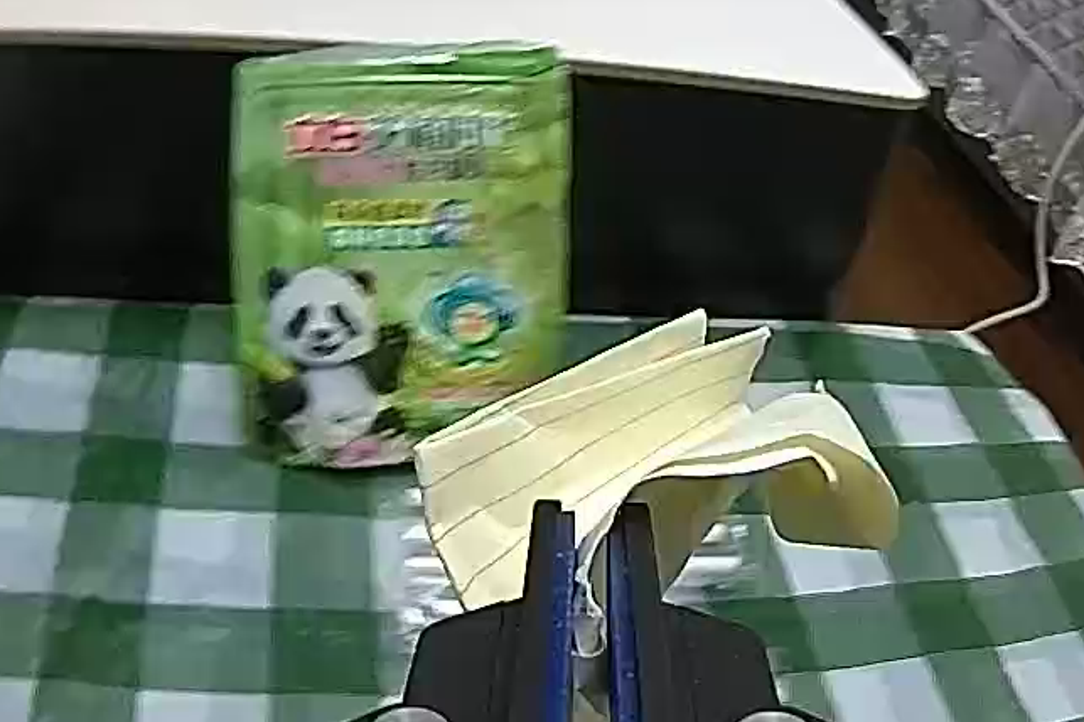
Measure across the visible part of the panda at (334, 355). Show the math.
Real span ≈ 5.3 cm
Edges: (333, 456), (336, 269)
Apparent span = sqrt((336 - 333)^2 + (456 - 269)^2) = 187 px
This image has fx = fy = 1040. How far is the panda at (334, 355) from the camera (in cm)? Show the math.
Distance = focal length * real span / apparent span = 1040 * 5.3 / 187 = 29.5 cm
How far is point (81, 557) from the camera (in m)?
0.246
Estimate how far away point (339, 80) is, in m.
0.290
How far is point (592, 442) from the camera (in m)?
0.144
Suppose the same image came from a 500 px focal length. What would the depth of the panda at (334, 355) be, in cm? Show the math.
Distance = focal length * real span / apparent span = 500 * 5.3 / 187 = 14.2 cm
